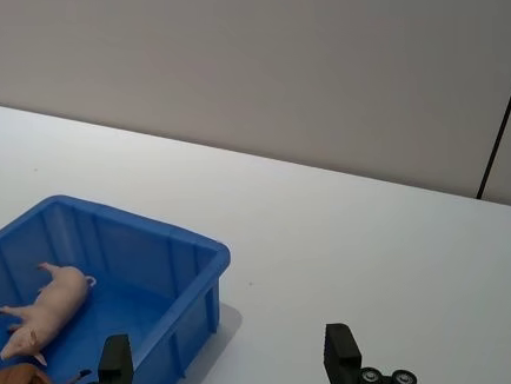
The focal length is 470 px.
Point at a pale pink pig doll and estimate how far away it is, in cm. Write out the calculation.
Location: (60, 299)
Endpoints: (11, 356), (64, 266)
Size in the image = √((64 - 11)² + (356 - 266)²) = 104 px
Physical size ≈ 8.3 cm
Distance from the camera = focal length × physical size / size in the image = 470 × 8.3 / 104 = 37.5 cm
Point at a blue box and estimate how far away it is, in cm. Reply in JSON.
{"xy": [158, 270], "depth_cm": 38.3}
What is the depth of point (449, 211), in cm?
48.6
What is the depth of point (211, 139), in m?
0.63
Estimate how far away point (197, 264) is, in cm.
35.5
